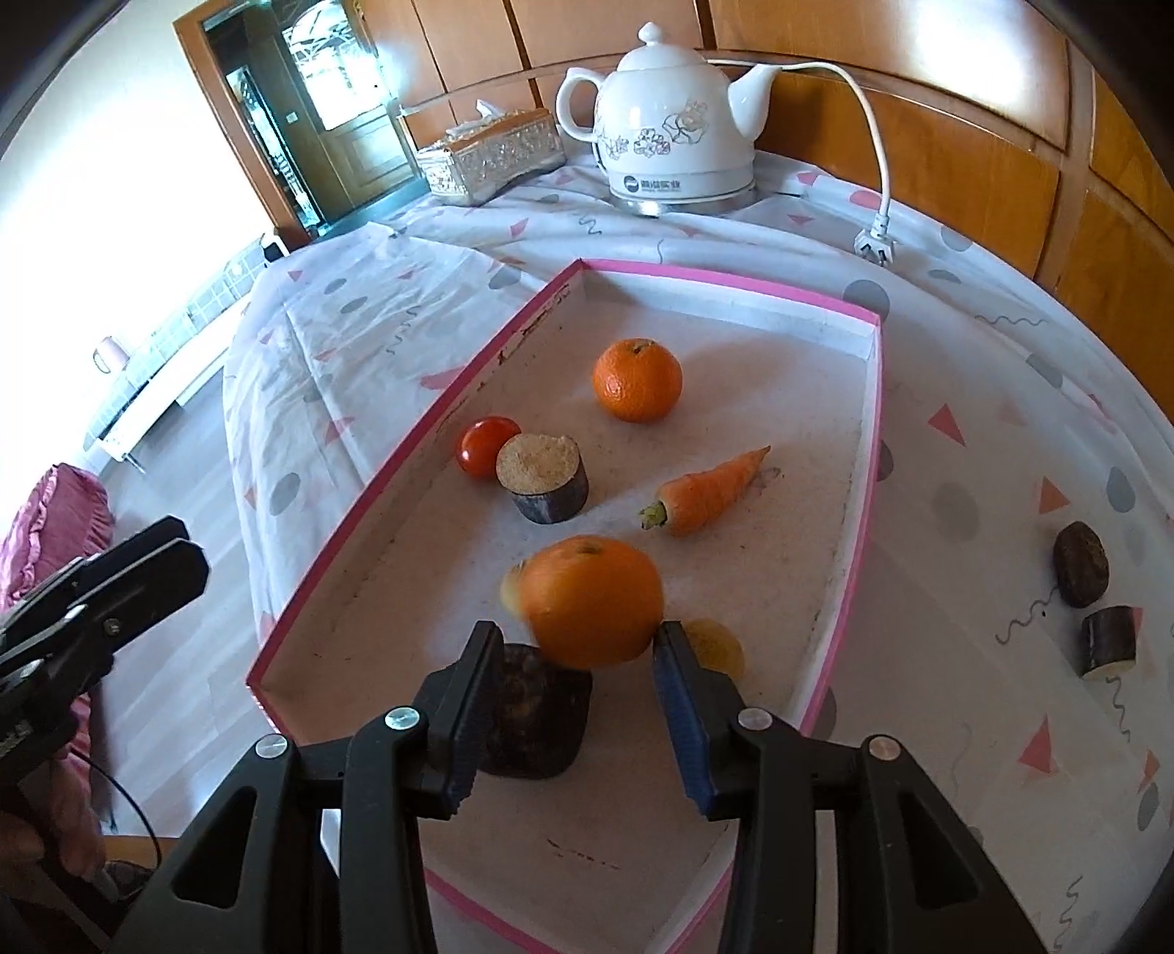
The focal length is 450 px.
the tomato vs the tray nearer = the tray
required jaw opening for the carrot = 1.8 cm
depth at the carrot = 15.9 cm
